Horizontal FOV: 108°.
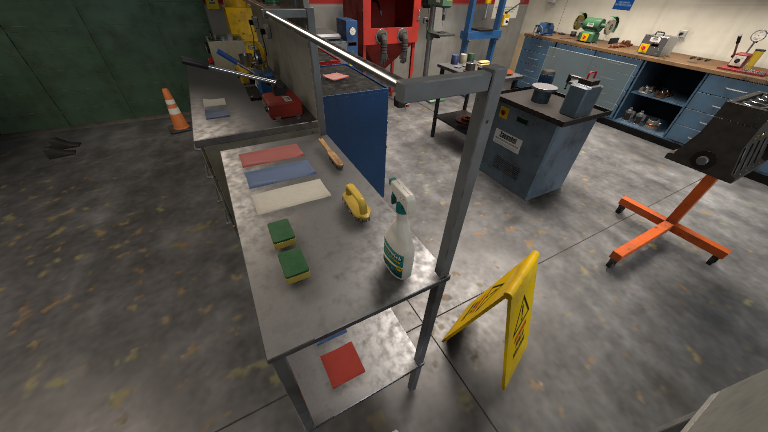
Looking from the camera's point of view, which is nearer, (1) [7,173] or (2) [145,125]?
(1) [7,173]

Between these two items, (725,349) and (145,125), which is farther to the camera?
(145,125)

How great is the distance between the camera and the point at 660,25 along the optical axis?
12.112 feet

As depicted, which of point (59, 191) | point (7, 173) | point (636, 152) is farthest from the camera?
point (636, 152)

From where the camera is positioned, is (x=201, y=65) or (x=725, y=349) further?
(x=725, y=349)

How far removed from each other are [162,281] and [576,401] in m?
2.379

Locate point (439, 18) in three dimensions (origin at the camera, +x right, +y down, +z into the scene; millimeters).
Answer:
(867, -3084, 4440)

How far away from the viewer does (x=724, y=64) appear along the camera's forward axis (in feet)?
10.385

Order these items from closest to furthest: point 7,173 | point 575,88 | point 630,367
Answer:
point 630,367
point 575,88
point 7,173

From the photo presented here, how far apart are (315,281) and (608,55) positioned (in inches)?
190.07

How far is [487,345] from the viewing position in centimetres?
153.6

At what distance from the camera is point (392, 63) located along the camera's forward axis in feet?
14.150

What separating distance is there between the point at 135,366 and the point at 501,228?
2409 mm

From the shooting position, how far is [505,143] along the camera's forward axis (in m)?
2.554

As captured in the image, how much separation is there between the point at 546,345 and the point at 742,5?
4.532 meters

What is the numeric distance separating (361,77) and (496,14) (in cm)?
382.4

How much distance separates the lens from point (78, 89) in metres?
3.217

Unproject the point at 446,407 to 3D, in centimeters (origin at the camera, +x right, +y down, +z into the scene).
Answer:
(28.7, 88.0, 130.7)

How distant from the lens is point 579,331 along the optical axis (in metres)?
1.616

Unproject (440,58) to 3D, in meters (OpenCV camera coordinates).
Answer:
(0.965, -2.691, 4.857)

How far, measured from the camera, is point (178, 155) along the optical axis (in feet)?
9.703

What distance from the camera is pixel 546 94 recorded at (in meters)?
2.323

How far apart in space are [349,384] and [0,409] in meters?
1.562
